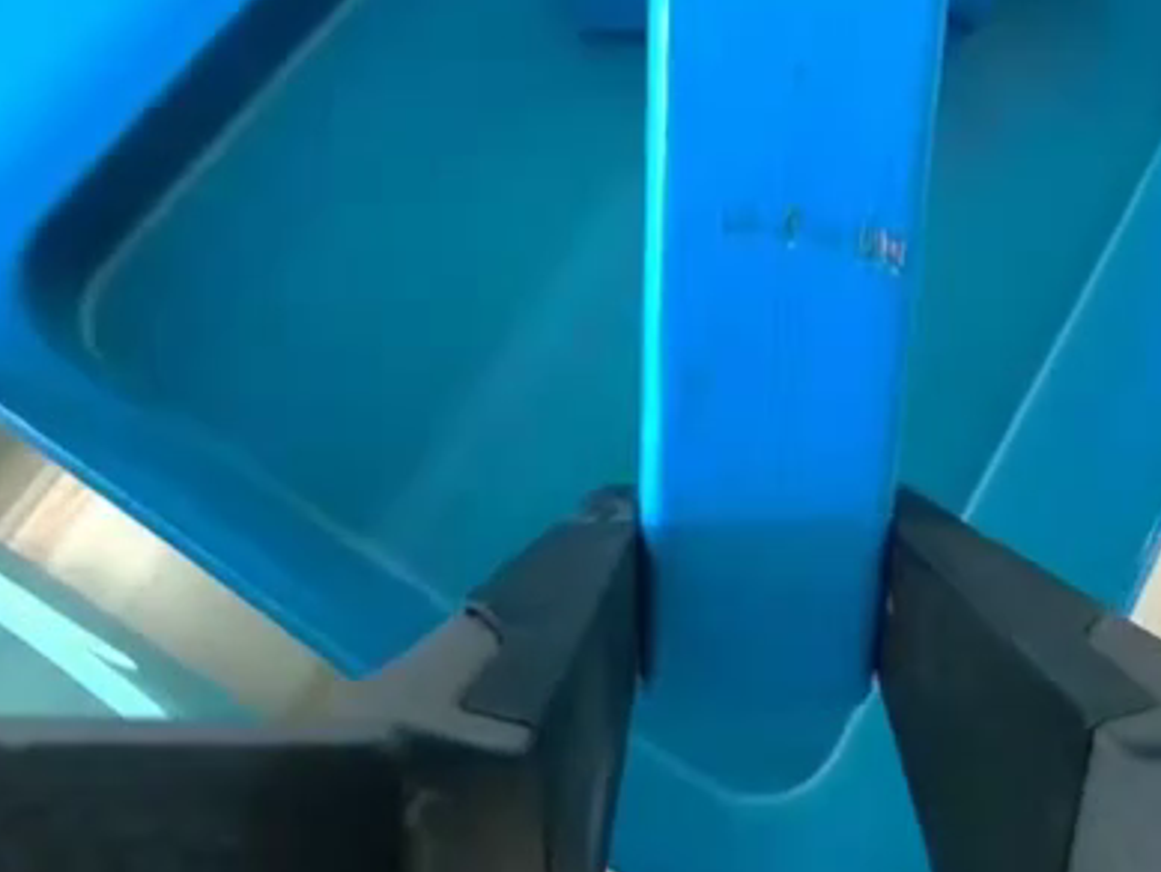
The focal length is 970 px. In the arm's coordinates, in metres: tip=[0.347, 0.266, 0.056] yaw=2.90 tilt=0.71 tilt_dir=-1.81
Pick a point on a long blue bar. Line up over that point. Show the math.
Long blue bar: at (795, 297)
Where the gripper would land: (764, 535)
Gap right in the picture ~ 0.001 m
Gap up in the picture ~ 0.015 m
Picture right, in the arm's axes = (cos(yaw), sin(yaw)) = (cos(2.90), sin(2.90)) = (-0.971, 0.239)
Picture up, in the arm's axes = (-sin(yaw), cos(yaw)) = (-0.239, -0.971)
Move = gap right * picture right + gap up * picture up = 0.001 * (-0.971, 0.239) + 0.015 * (-0.239, -0.971) = (-0.005, -0.014) m
Target = tip + move = (0.347, 0.266) + (-0.005, -0.014) = (0.342, 0.252) m
Distance to move = sqrt((-0.005)**2 + (-0.014)**2) = 0.015 m
Lined up before moving (within 0.02 m)? 0.015 < 0.02, so yes
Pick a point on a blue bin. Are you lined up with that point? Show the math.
Blue bin: at (162, 270)
Where the gripper would land: (764, 535)
Gap right in the picture ~ -0.110 m
Gap up in the picture ~ 0.063 m
Picture right, in the arm's axes = (cos(yaw), sin(yaw)) = (cos(2.90), sin(2.90)) = (-0.971, 0.239)
Picture up, in the arm's axes = (-sin(yaw), cos(yaw)) = (-0.239, -0.971)
Move = gap right * picture right + gap up * picture up = -0.110 * (-0.971, 0.239) + 0.063 * (-0.239, -0.971) = (0.092, -0.087) m
Target = tip + move = (0.347, 0.266) + (0.092, -0.087) = (0.439, 0.179) m
Distance to move = sqrt(0.092**2 + (-0.087)**2) = 0.127 m
Lined up (within 0.02 m)? 0.127 >= 0.02, so no
